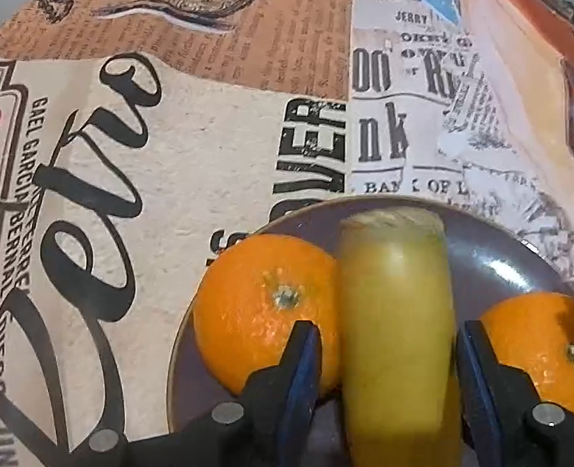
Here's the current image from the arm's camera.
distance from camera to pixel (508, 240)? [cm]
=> 19.6 cm, roughly.
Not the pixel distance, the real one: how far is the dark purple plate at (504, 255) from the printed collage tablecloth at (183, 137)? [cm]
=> 19.4 cm or so.
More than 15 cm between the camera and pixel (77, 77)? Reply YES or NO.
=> YES.
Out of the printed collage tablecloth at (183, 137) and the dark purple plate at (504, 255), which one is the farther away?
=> the printed collage tablecloth
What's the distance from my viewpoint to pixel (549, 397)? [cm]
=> 11.4 cm, roughly.
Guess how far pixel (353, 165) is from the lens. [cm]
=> About 25.4 cm from the camera.
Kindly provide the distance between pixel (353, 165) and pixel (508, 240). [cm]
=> About 10.2 cm, straight-line.
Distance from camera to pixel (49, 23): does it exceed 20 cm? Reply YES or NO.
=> YES.
